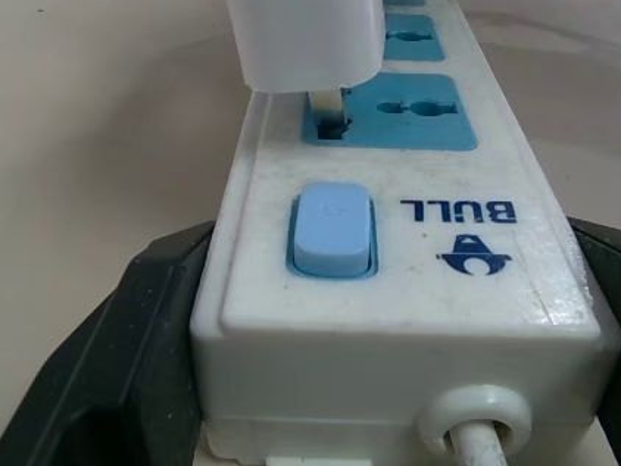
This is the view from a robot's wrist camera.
Depth of the surface at (579, 447) from the viewer? Answer: ~0.098 meters
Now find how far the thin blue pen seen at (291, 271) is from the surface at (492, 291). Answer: No thin blue pen in view
Point to the power strip. Answer: (403, 231)
Could you estimate how far the rounded blue switch is from the camera? Answer: ~0.083 meters
